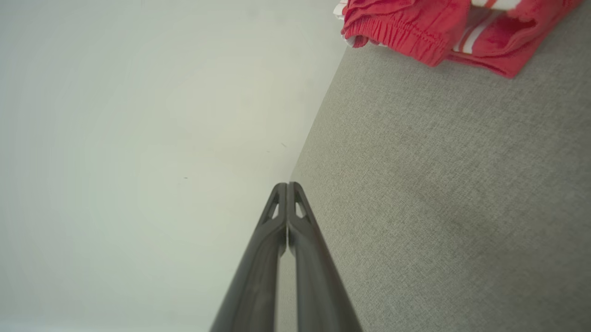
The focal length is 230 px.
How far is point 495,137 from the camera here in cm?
13.3

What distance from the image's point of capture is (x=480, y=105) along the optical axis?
0.146m

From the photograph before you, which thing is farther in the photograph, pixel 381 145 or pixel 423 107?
pixel 381 145

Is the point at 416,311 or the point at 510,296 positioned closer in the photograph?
the point at 510,296

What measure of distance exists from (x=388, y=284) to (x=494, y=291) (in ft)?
0.247

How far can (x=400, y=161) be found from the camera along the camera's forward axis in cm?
20.4

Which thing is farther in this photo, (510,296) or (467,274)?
(467,274)

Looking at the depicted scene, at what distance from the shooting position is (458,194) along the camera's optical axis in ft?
0.482

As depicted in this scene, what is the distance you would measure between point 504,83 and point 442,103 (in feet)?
0.144

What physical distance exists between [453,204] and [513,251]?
0.042 meters

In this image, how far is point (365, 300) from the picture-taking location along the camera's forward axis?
0.201 meters

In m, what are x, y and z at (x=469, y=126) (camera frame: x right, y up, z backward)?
(0.123, 0.040, -0.150)

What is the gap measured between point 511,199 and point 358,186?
145 millimetres

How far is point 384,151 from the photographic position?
8.97 inches

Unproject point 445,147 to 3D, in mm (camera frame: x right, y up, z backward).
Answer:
(114, 27, -163)

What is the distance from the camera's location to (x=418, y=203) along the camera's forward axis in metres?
0.174

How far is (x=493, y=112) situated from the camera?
0.452ft
